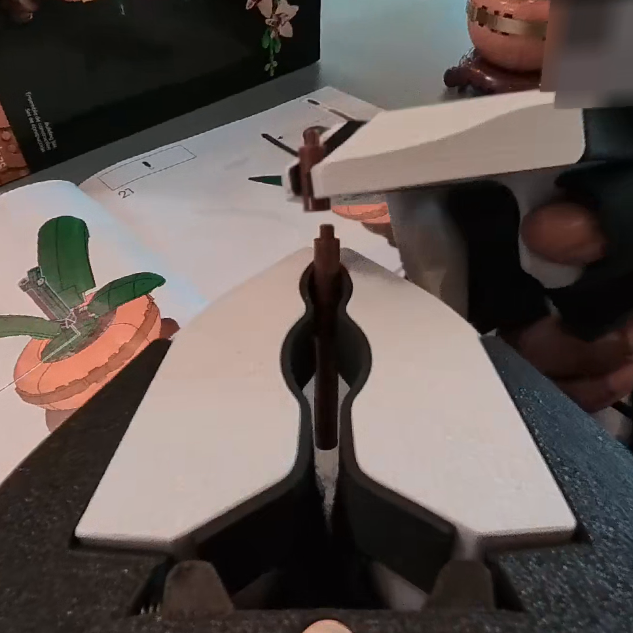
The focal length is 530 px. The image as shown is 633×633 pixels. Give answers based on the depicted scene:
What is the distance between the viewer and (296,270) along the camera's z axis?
116mm

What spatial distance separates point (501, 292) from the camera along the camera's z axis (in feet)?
0.495

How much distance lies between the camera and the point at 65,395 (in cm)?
19.6

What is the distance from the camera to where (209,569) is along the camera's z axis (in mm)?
62

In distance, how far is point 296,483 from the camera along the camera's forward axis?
0.072m

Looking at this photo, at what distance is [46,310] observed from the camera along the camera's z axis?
0.222m

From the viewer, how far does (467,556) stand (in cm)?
6.4
